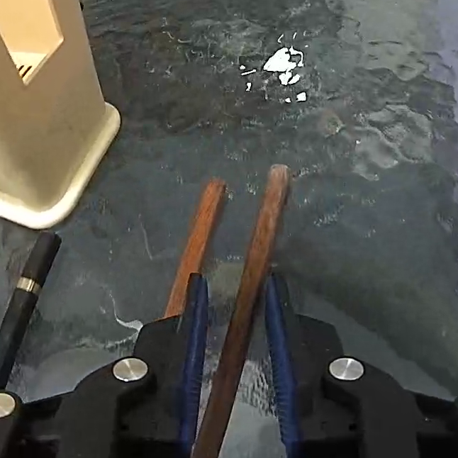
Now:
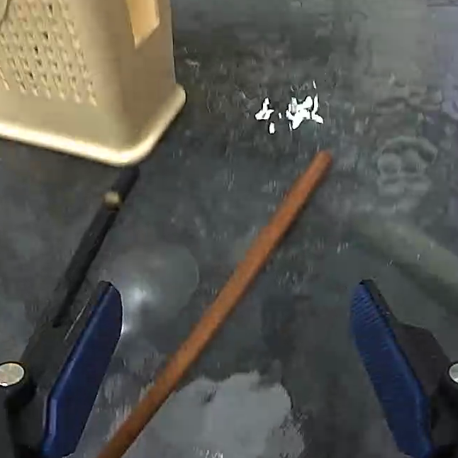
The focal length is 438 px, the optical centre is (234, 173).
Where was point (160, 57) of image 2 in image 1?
[76, 77]
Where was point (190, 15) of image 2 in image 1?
out of view
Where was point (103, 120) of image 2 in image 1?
[4, 180]
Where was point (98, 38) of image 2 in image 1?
out of view
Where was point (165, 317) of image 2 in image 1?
hidden
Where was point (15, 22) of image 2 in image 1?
out of view
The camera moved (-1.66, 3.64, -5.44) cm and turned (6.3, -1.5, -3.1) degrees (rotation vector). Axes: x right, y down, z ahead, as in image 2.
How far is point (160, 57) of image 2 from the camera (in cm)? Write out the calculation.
In image 1: (76, 77)
Lens distortion: too large to triangulate
Depth ≈ 20.4 cm
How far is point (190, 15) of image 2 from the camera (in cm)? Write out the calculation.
In image 1: out of view, so can't triangulate
Depth ≈ 31.6 cm
